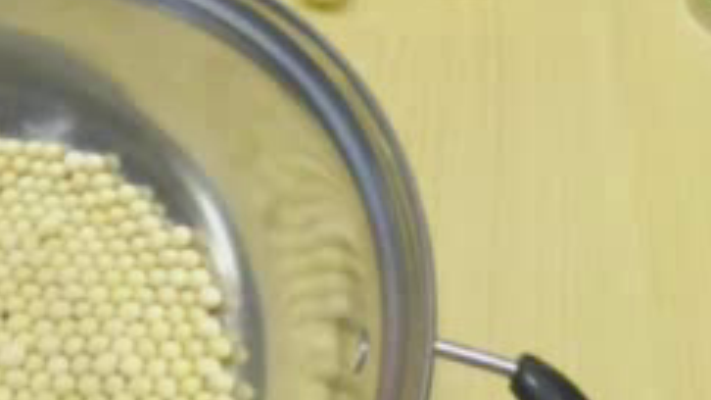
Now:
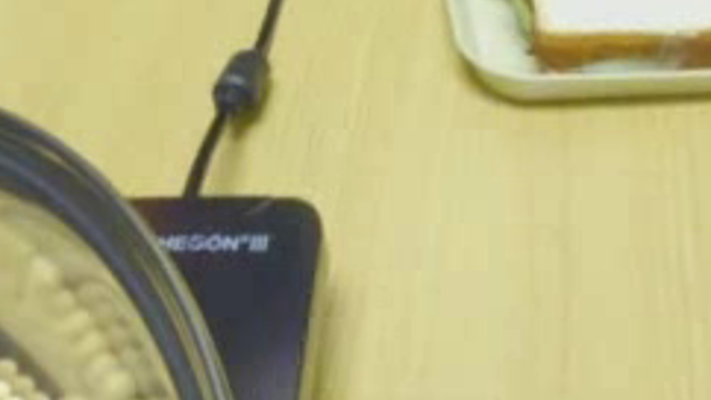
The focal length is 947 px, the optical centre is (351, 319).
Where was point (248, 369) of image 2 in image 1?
out of view
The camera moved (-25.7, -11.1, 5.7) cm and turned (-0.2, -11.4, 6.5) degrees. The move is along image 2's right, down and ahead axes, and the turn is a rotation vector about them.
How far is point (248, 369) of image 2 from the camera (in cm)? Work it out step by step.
Match in image 1: out of view, so can't triangulate
Depth by eye ≈ 25.8 cm
